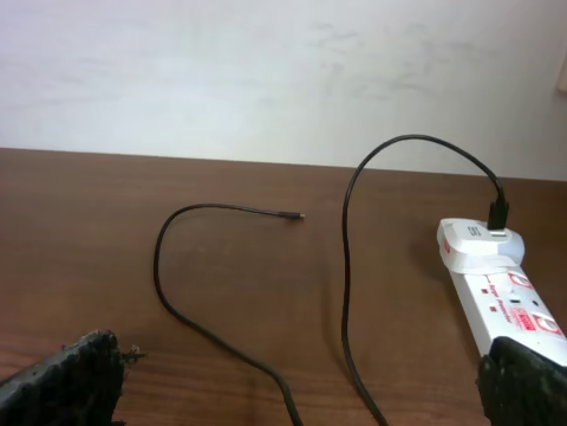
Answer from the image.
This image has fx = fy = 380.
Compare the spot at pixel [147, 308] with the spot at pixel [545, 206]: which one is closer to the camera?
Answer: The spot at pixel [147, 308] is nearer.
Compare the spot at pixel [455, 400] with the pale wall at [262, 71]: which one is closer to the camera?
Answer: The spot at pixel [455, 400] is nearer.
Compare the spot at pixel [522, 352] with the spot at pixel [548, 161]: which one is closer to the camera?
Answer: The spot at pixel [522, 352] is nearer.
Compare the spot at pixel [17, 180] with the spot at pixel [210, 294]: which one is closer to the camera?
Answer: The spot at pixel [210, 294] is nearer.
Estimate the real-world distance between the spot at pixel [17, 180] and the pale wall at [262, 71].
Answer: I'd say 0.386 meters.
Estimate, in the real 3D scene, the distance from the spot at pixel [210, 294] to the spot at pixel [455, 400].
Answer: Around 0.222 meters, point to point.
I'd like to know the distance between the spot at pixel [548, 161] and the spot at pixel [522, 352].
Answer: Roughly 0.630 meters in a straight line.
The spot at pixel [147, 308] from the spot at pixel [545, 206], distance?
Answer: Roughly 0.525 meters in a straight line.
